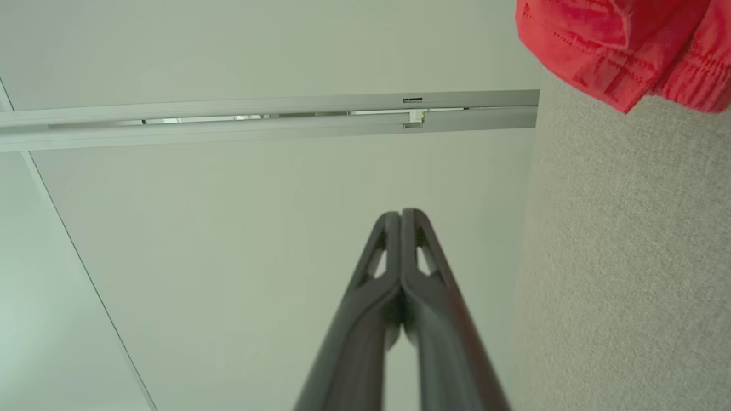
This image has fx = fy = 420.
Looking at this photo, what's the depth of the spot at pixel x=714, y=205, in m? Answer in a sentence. The camera sees the spot at pixel x=714, y=205 at a depth of 0.156 m.
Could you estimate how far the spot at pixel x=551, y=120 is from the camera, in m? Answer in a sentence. The z-distance from the camera to the spot at pixel x=551, y=120 is 0.306 m.
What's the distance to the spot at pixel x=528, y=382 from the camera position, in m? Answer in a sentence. Measured from the camera, the spot at pixel x=528, y=382 is 0.415 m away.
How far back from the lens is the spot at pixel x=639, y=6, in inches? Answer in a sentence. From where the picture was taken, the spot at pixel x=639, y=6 is about 4.7 in away.
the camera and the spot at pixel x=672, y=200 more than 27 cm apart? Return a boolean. False
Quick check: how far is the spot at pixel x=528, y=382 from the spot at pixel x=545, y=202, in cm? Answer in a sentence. The distance separating the spot at pixel x=528, y=382 and the spot at pixel x=545, y=202 is roughly 19.8 cm.
